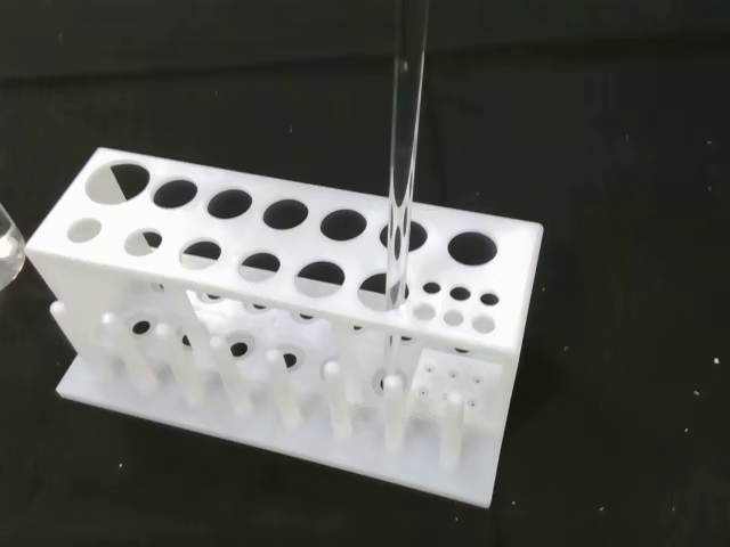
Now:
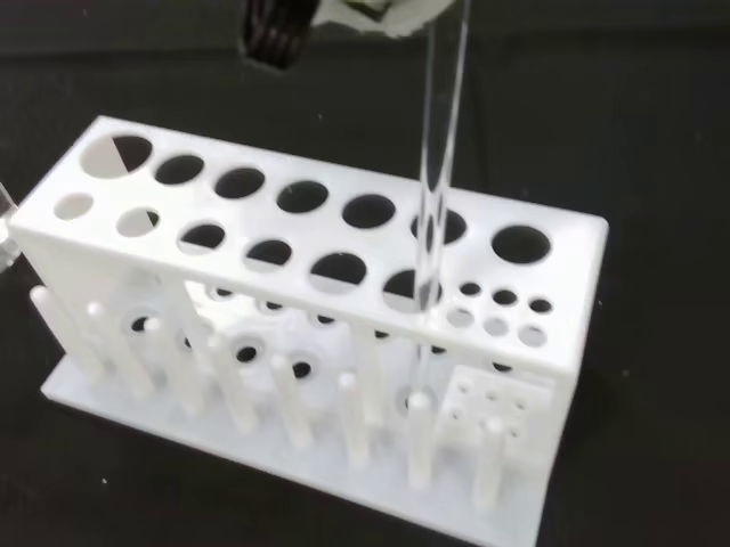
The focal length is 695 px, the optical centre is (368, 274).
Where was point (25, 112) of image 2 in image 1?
[11, 132]
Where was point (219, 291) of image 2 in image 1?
[210, 295]
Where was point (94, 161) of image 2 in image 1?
[98, 189]
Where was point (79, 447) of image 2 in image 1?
[96, 438]
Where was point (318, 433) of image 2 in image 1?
[307, 414]
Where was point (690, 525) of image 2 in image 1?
[619, 472]
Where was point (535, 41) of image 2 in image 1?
[480, 52]
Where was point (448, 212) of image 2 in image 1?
[412, 223]
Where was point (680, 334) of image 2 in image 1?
[609, 313]
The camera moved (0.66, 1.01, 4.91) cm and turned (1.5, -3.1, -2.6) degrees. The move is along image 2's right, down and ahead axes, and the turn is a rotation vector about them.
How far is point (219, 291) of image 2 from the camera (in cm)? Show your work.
In image 1: (210, 295)
Lens distortion: small
Without the rotation = (210, 295) rotated by (-1.5, 3.1, 2.6) degrees = (248, 307)
Parallax in x = 248 - 219 = 29 px
Pixels from centre = 248 - 368 = -120 px
Depth = (focal length × move right - pixels from centre × move ahead) / parallax = (695 × 0.66 - (-120) × 4.91) / 29 = (458.7 - (-589.2)) / 29 = 1047.9 / 29 = 36.1 cm
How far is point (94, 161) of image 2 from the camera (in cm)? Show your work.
In image 1: (98, 189)
Lens distortion: small
Without the rotation = (98, 189) rotated by (-1.5, 3.1, 2.6) degrees = (145, 198)
Parallax in x = 145 - 94 = 51 px
Pixels from centre = 145 - 368 = -223 px
Depth = (focal length × move right - pixels from centre × move ahead) / parallax = (695 × 0.66 - (-223) × 4.91) / 51 = (458.7 - (-1094.93)) / 51 = 1553.63 / 51 = 30.5 cm
